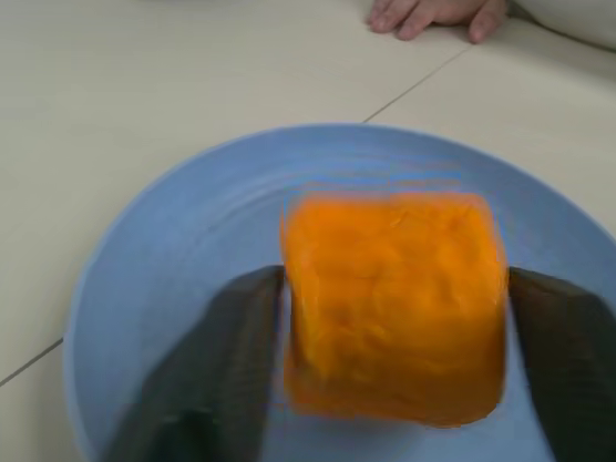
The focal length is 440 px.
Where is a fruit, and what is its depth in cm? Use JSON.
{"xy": [392, 300], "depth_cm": 8.9}
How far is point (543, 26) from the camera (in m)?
0.507
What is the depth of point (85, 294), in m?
0.133
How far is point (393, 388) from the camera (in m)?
0.089
